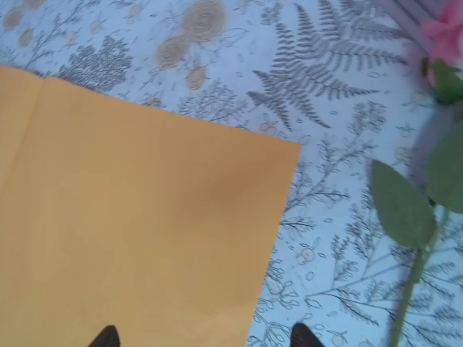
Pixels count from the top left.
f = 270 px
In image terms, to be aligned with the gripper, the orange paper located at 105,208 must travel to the right.
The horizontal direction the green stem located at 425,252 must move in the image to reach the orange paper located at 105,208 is left.
